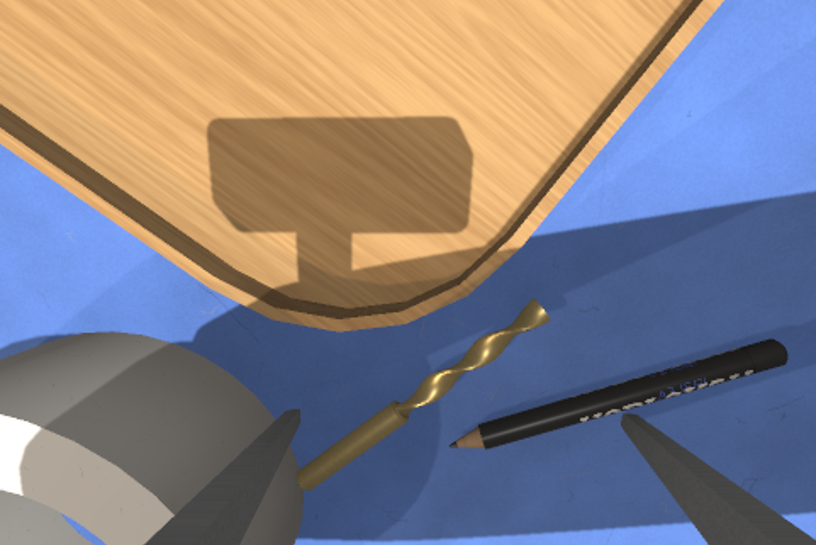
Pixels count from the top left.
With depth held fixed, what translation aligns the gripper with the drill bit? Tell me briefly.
The move is 1.3 centimetres left and 0.8 centimetres up.
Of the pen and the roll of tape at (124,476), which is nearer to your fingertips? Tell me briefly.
The pen is the closer one.
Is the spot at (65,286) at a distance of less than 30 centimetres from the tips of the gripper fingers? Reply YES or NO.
YES
